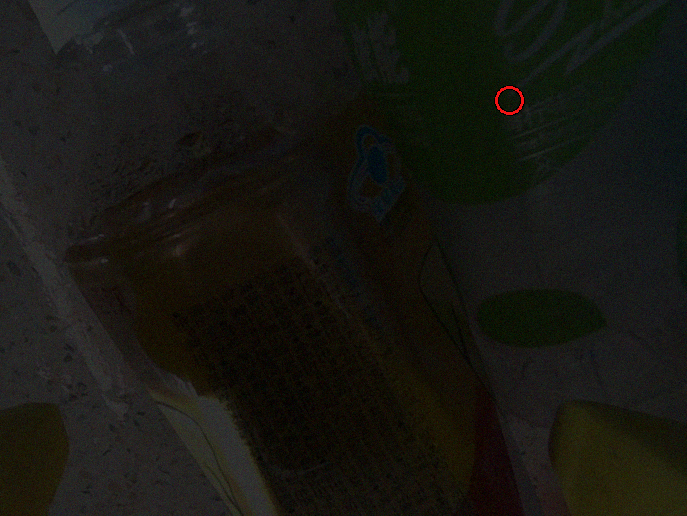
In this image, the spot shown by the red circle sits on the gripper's right.
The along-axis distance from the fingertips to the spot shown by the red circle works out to 0.01 meters.
